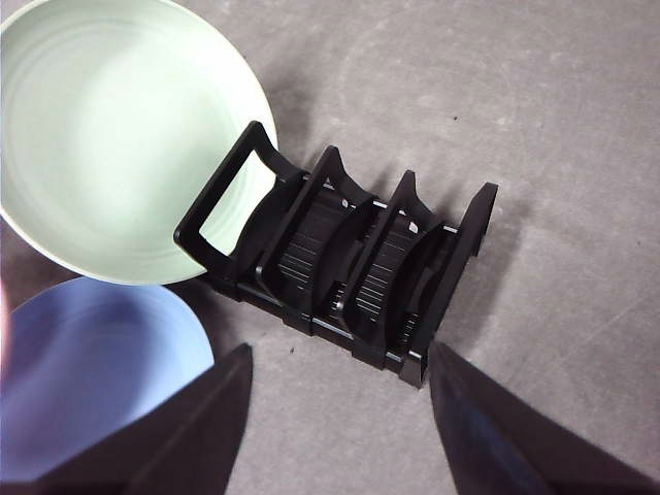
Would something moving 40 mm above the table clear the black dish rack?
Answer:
No.
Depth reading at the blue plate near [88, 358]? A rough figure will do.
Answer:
349 mm.
